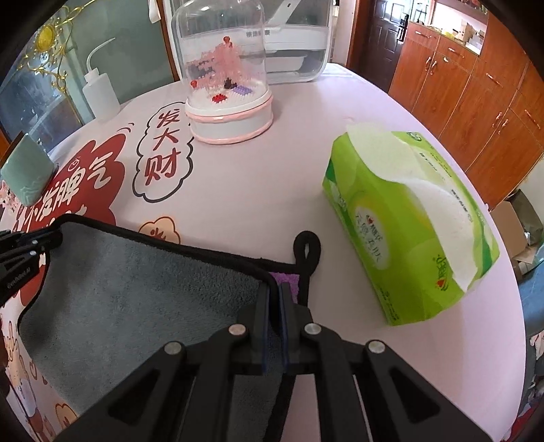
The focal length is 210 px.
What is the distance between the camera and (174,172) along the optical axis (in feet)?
0.64

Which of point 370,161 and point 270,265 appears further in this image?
point 270,265

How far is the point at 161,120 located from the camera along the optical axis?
0.25 m

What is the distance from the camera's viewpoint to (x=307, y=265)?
0.476 ft

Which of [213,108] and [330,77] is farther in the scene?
[330,77]

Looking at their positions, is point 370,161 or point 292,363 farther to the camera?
point 370,161

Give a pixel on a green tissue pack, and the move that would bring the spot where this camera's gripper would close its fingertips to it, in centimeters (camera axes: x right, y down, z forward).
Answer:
(408, 221), offset (7.1, -4.3, -3.6)

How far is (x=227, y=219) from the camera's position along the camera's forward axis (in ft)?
0.55

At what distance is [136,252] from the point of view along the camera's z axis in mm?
145

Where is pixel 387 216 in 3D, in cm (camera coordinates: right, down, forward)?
(6.5, -1.0, 10.4)

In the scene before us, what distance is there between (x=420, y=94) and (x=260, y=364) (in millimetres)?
1971

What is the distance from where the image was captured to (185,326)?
0.401ft

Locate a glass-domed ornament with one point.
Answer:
(227,88)

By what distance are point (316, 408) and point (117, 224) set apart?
235 millimetres

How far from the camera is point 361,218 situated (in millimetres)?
130

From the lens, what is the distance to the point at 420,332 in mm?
122

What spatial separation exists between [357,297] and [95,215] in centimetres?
27.7

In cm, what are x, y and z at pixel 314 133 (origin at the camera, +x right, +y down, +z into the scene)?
(4.9, -11.9, 22.2)

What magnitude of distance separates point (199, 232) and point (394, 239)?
0.14 meters
